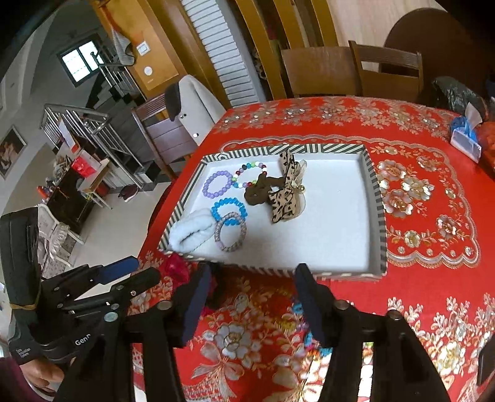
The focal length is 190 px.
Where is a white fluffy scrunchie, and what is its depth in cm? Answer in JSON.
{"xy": [195, 228], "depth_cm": 28.7}
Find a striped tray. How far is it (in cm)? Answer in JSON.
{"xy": [337, 235], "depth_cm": 24.3}
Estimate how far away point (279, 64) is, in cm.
76.2
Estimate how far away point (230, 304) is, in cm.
23.9
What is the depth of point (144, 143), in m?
2.019
